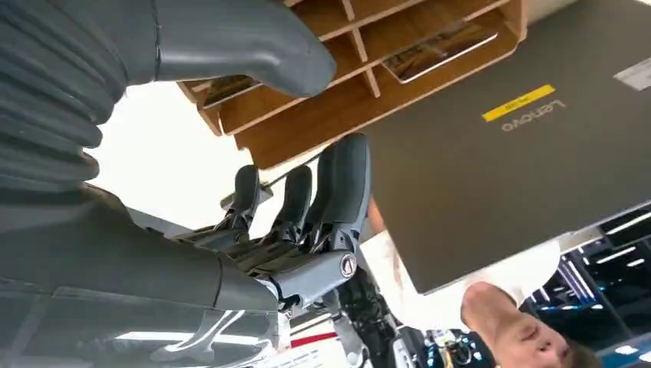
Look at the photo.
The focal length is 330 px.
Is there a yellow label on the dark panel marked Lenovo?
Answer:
Yes, there is a yellow label beside the Lenovo lettering.
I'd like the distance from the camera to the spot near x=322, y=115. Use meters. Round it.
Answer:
0.23 meters.
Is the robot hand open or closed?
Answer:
Open, fingers extended
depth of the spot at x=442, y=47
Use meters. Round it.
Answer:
0.18 meters.
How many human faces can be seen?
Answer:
One
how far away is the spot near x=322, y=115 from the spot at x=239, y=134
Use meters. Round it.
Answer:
0.06 meters.
